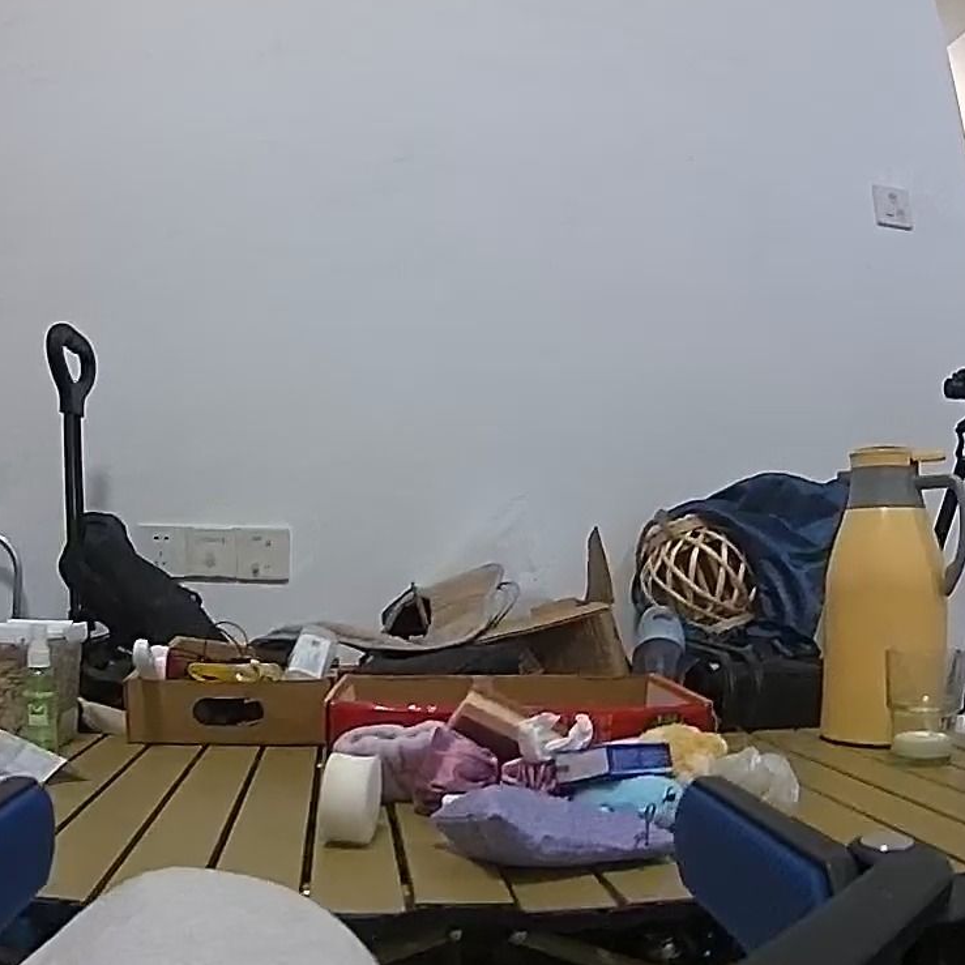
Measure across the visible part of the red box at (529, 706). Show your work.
Actual size ≈ 32.5 cm
Edges: (327, 708), (712, 706)
Size in the image = √((712 - 327)² + (708 - 706)²) = 385 px
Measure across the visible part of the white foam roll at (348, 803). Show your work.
Actual size ≈ 5.8 cm
Edges: (346, 844), (352, 756)
Size in the image = √((352 - 346)² + (844 - 756)²) = 88 px
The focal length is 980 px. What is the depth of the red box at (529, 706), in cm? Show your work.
Depth = focal length × actual size / size in the image = 980 × 32.5 / 385 = 82.7 cm
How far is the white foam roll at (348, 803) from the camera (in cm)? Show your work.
Depth = focal length × actual size / size in the image = 980 × 5.8 / 88 = 64.6 cm
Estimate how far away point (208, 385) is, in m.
1.598
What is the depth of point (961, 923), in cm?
8.0
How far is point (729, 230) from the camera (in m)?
1.630
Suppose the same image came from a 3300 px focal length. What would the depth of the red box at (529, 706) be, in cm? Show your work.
Depth = focal length × actual size / size in the image = 3300 × 32.5 / 385 = 278.6 cm
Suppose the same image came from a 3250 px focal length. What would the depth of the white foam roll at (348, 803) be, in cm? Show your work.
Depth = focal length × actual size / size in the image = 3250 × 5.8 / 88 = 214.2 cm
